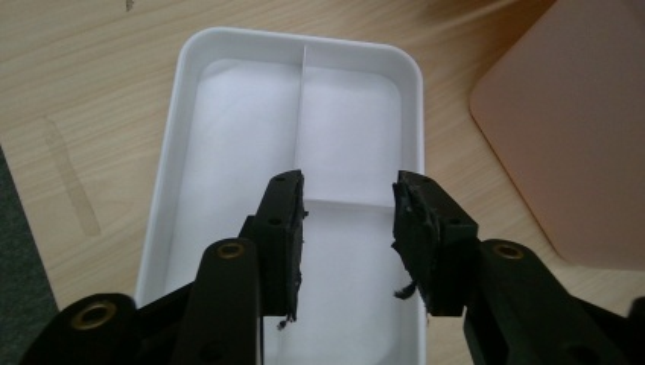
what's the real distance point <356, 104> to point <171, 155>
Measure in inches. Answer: 5.1 in
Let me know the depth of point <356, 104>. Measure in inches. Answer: 9.4 in
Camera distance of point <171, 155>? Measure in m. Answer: 0.198 m
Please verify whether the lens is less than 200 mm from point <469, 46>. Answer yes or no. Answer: No
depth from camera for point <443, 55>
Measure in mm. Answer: 256 mm
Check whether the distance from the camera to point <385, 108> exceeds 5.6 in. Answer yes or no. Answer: Yes
